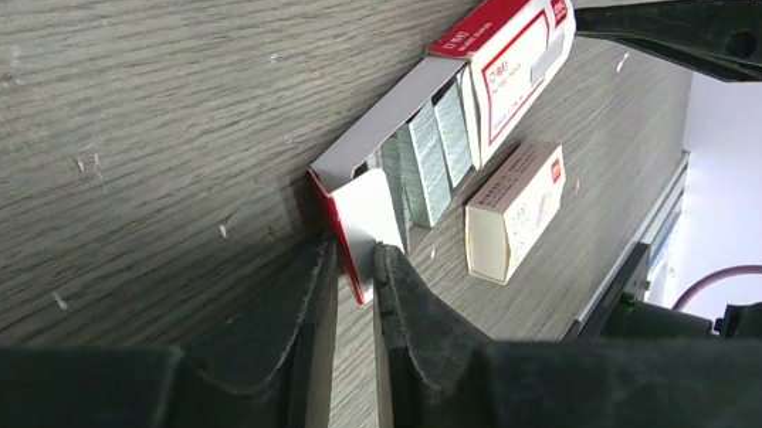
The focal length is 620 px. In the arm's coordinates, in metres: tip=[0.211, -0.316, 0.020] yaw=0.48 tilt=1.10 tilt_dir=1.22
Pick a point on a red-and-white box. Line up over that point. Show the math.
Red-and-white box: at (505, 48)
Spot straight below the gripper: (326, 247)
Offset right in the image ≈ 0.061 m
Offset up in the image ≈ 0.047 m
Image right, in the arm's axes = (cos(yaw), sin(yaw)) = (cos(0.48), sin(0.48)) = (0.887, 0.462)
Image up, in the arm's axes = (-sin(yaw), cos(yaw)) = (-0.462, 0.887)
Move = offset right × image right + offset up × image up = 0.061 × (0.887, 0.462) + 0.047 × (-0.462, 0.887) = (0.032, 0.070) m
Target = tip + move = (0.211, -0.316) + (0.032, 0.070) = (0.243, -0.246) m
Distance to move = √(0.032² + 0.070²) = 0.077 m
Lined up before moving (within 0.02 m)? 0.077 ≥ 0.02, so no
